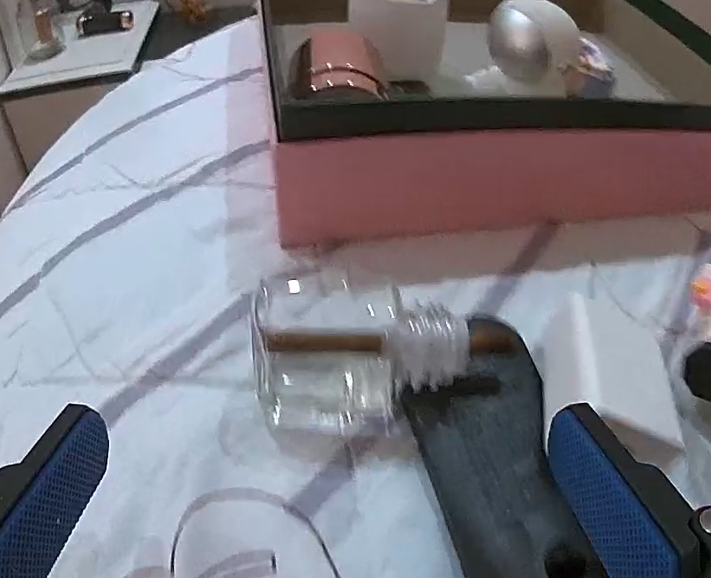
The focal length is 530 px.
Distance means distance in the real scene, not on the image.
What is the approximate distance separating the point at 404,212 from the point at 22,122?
3.381ft

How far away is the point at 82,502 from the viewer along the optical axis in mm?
93

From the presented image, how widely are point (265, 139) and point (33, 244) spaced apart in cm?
11.6

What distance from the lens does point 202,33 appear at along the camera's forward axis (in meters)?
1.046

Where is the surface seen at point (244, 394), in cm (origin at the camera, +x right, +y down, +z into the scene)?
(-3.3, 3.2, 15.5)

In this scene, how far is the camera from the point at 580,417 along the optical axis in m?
0.103

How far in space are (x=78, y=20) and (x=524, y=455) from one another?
1196 mm

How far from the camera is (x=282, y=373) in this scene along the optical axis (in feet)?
0.500

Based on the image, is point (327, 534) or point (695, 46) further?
point (695, 46)

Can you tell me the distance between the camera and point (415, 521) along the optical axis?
133mm

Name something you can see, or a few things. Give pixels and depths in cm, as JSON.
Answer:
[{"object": "jar", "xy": [326, 361], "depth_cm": 14.4}, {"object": "box", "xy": [526, 178], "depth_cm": 19.6}, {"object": "sheet", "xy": [129, 309], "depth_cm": 17.1}]

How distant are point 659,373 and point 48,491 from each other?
0.161 metres

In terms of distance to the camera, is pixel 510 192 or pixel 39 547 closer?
pixel 39 547

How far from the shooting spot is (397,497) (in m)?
0.137

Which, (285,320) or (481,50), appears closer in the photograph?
(285,320)

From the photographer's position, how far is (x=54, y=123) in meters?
0.917

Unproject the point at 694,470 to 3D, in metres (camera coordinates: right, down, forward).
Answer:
(0.111, 0.061, 0.142)

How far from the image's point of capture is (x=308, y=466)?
141mm
